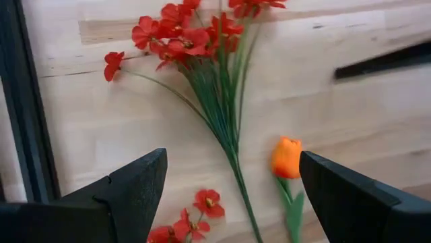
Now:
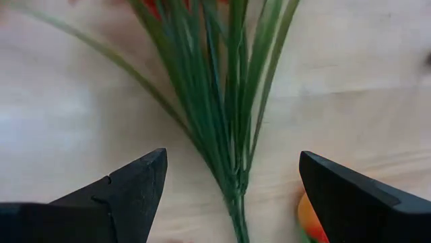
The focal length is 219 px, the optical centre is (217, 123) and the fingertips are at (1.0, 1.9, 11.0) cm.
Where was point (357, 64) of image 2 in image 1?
[292, 83]
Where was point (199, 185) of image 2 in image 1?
[212, 152]
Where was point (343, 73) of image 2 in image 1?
[284, 88]
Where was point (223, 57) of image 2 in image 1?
[219, 86]
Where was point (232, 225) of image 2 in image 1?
[234, 175]
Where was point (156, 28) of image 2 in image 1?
[190, 76]
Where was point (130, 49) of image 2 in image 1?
[178, 86]
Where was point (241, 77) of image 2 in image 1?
[227, 93]
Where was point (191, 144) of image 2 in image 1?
[208, 128]
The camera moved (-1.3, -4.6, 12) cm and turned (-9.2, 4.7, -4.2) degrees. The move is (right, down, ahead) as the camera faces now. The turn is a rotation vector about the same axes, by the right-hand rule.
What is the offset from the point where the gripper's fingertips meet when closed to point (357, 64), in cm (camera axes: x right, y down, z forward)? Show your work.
Match in image 1: (292, 83)
Lens distortion: small
With the camera's turn undone = (292, 83) rotated by (9.2, -4.7, 4.2) degrees = (279, 52)
Shift in x = 279 - 357 = -78 px
Pixels from centre = 279 - 217 = 62 px
Depth = (focal length * move right - pixels from centre * move ahead) / shift = (219 * (-1.3) - 62 * 12) / (-78) = (-284.7 - 744) / (-78) = -1028.7 / (-78) = 13.2 cm
Right of the camera ≈ 8.6 cm
Down from the camera ≈ -3.6 cm
Offset = (right, down, depth) - fingertips = (8.6, -3.6, 13.2) - (1.0, 1.9, 11.0) = (7.6, -5.5, 2.2) cm
Between the fingers? no
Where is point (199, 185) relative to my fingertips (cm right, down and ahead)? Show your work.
Match in image 1: (212, 152)
Lens distortion: small
With the camera's turn undone = (212, 152) rotated by (9.2, -4.7, 4.2) degrees = (193, 116)
Shift in y = 116 - 185 = -69 px
Pixels from centre = 116 - 123 = -7 px
Depth = (focal length * move down - pixels from centre * move ahead) / shift = (219 * (-4.6) - (-7) * 12) / (-69) = (-1007.4 - (-84)) / (-69) = -923.4 / (-69) = 13.4 cm
Right of the camera = (x - centre x) * depth / focal length = (199 - 217) * 13.4 / 219 = -1.1 cm
Down from the camera = (y - centre y) * depth / focal length = (185 - 123) * 13.4 / 219 = 3.8 cm
Offset = (right, down, depth) - fingertips = (-1.1, 3.8, 13.4) - (1.0, 1.9, 11.0) = (-2.1, 1.9, 2.4) cm
Between the fingers? no
